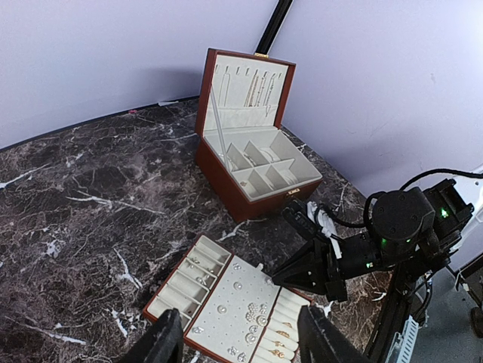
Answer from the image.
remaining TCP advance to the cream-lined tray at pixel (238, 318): 0.155 m.
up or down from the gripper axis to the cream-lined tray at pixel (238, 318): Down.
